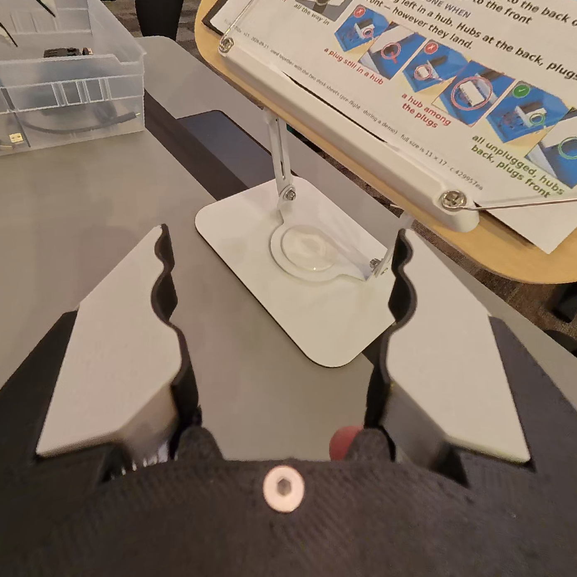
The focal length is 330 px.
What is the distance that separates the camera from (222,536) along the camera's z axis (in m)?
0.048

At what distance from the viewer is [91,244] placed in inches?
12.60

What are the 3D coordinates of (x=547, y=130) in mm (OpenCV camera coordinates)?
(131, -81, 165)

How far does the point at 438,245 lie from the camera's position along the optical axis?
5.291 ft

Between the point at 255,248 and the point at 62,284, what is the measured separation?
0.179 m

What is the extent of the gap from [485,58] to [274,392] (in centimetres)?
26.4

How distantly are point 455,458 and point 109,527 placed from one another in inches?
2.17

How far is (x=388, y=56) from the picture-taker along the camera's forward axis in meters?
0.196

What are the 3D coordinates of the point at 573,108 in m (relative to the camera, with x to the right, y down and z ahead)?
(0.142, -0.090, 0.162)

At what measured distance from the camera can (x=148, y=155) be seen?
0.405m

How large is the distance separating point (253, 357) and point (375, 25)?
0.258m

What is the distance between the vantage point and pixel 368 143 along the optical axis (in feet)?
0.601

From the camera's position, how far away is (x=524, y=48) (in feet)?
0.557

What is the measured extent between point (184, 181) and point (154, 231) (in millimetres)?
304

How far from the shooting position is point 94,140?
15.82 inches

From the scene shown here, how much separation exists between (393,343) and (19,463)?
75 mm

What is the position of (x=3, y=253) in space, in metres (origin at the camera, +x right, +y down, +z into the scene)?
(-0.259, -0.034, 0.297)

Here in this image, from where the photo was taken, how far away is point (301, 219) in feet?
1.265
